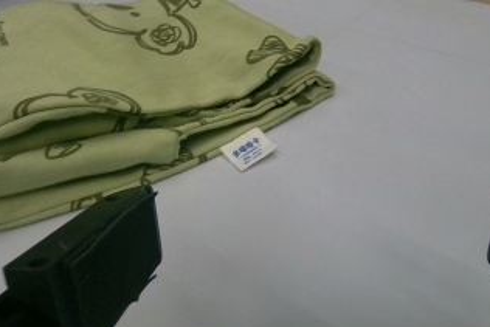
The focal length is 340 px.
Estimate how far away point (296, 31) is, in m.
0.304
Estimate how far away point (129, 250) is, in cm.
7.4
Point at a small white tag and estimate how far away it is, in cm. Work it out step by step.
Location: (247, 148)
Opposite edges: (229, 161), (267, 136)
Size in the image = √((267 − 229)² + (161 − 136)²) = 45 px
True size ≈ 2.7 cm
Depth = focal length × true size / size in the image = 340 × 2.7 / 45 = 20.4 cm
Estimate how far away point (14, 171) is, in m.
0.147
